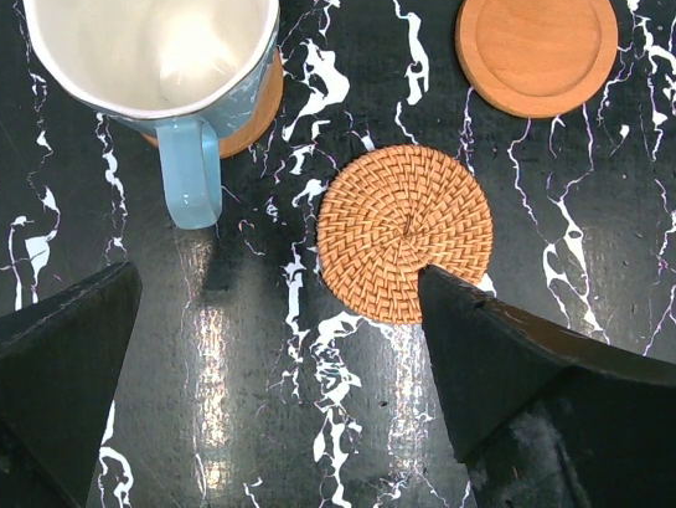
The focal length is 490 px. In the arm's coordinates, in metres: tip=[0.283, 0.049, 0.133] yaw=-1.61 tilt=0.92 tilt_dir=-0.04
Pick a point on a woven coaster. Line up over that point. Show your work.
Woven coaster: at (404, 209)
Going straight down, the gripper lands at: (277, 261)
Gap right in the image ≈ 0.069 m
Gap up in the image ≈ 0.030 m
Image right, in the arm's axes = (cos(yaw), sin(yaw)) = (cos(-1.61), sin(-1.61)) = (-0.039, -0.999)
Image up, in the arm's axes = (-sin(yaw), cos(yaw)) = (0.999, -0.039)
Move = gap right * image right + gap up * image up = 0.069 * (-0.039, -0.999) + 0.030 * (0.999, -0.039) = (0.027, -0.070) m
Target = tip + move = (0.283, 0.049) + (0.027, -0.070) = (0.310, -0.021) m
Length of the move = sqrt(0.027^2 + (-0.070)^2) = 0.075 m
Lined up before moving (within 0.02 m)? 0.075 >= 0.02, so no
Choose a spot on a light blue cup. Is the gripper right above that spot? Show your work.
Light blue cup: at (153, 8)
Going straight down, the gripper lands at: (277, 261)
Gap right in the image ≈ -0.061 m
Gap up in the image ≈ 0.123 m
Image right, in the arm's axes = (cos(yaw), sin(yaw)) = (cos(-1.61), sin(-1.61)) = (-0.039, -0.999)
Image up, in the arm's axes = (-sin(yaw), cos(yaw)) = (0.999, -0.039)
Move = gap right * image right + gap up * image up = -0.061 * (-0.039, -0.999) + 0.123 * (0.999, -0.039) = (0.125, 0.056) m
Target = tip + move = (0.283, 0.049) + (0.125, 0.056) = (0.408, 0.105) m
Length of the move = sqrt(0.125^2 + 0.056^2) = 0.137 m
Lined up (within 0.02 m)? 0.137 >= 0.02, so no
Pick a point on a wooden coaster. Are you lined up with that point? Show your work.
Wooden coaster: at (536, 30)
Going straight down, the gripper lands at: (277, 261)
Gap right in the image ≈ 0.143 m
Gap up in the image ≈ 0.131 m
Image right, in the arm's axes = (cos(yaw), sin(yaw)) = (cos(-1.61), sin(-1.61)) = (-0.039, -0.999)
Image up, in the arm's axes = (-sin(yaw), cos(yaw)) = (0.999, -0.039)
Move = gap right * image right + gap up * image up = 0.143 * (-0.039, -0.999) + 0.131 * (0.999, -0.039) = (0.125, -0.148) m
Target = tip + move = (0.283, 0.049) + (0.125, -0.148) = (0.408, -0.099) m
Length of the move = sqrt(0.125^2 + (-0.148)^2) = 0.194 m
Lined up (within 0.02 m)? 0.194 >= 0.02, so no
